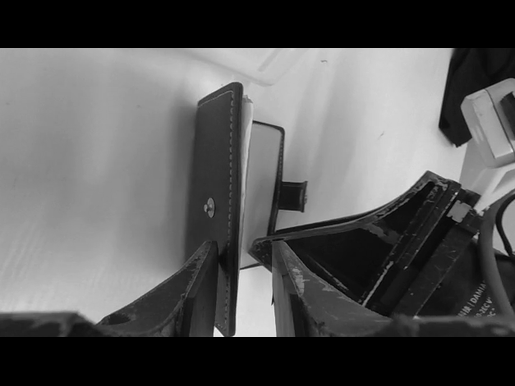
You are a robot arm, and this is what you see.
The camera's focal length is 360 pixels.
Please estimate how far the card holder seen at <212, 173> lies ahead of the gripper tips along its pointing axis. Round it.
0.03 meters
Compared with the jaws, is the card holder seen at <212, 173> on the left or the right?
left
